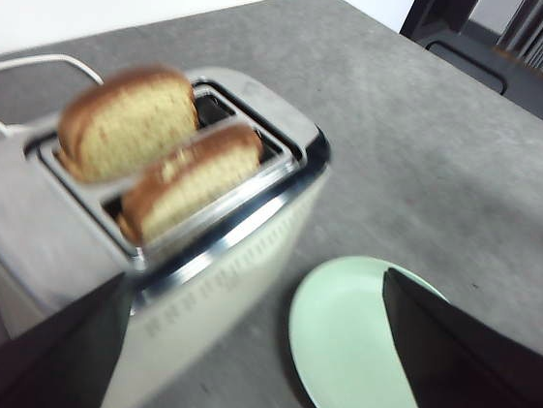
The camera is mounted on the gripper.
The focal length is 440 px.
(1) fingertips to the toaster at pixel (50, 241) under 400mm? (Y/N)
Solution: Y.
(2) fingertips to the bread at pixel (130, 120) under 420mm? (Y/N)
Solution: Y.
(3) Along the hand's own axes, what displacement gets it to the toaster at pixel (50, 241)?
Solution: 115mm left; 47mm down; 110mm forward.
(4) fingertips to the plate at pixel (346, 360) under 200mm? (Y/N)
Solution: N.
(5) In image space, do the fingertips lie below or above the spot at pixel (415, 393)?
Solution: Above.
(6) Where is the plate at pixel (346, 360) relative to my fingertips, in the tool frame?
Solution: 84mm right; 245mm down; 233mm forward.
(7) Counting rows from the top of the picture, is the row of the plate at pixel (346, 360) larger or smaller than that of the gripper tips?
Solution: Larger.
